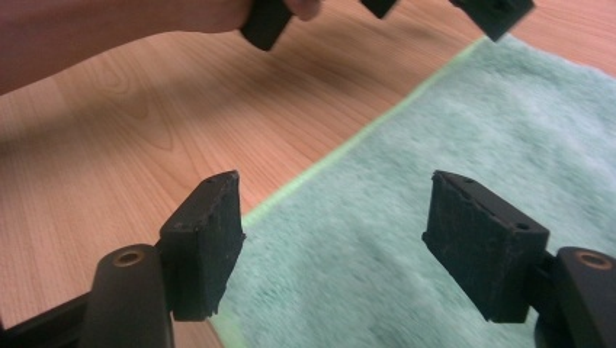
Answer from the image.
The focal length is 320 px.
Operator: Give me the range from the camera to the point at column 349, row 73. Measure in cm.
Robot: 21.4 centimetres from the camera.
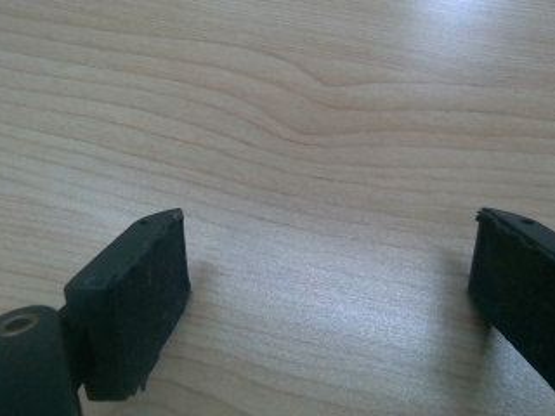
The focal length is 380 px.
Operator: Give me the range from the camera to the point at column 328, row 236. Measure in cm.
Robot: 11.0 centimetres from the camera.
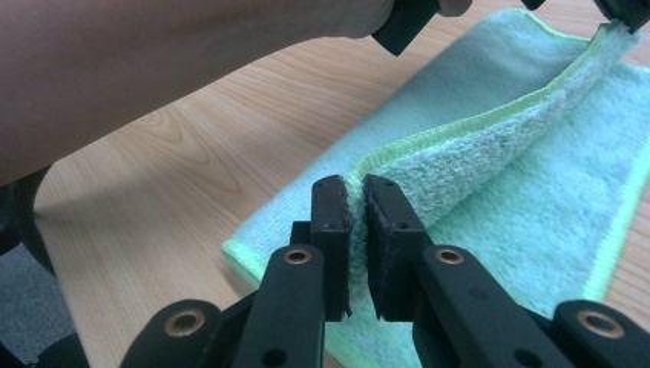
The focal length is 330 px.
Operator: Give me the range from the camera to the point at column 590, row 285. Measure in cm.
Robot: 12.5 centimetres from the camera.
